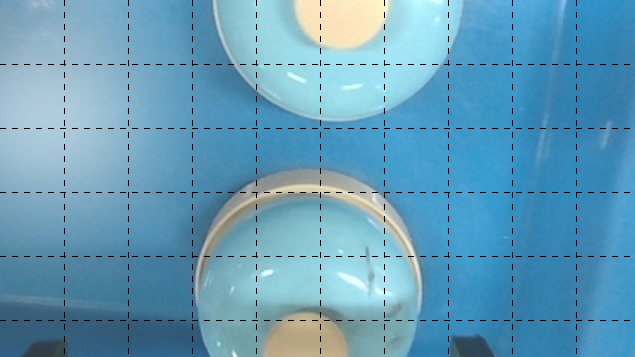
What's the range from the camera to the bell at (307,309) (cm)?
Somewhere near 15.5 centimeters.
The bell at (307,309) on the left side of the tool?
No.
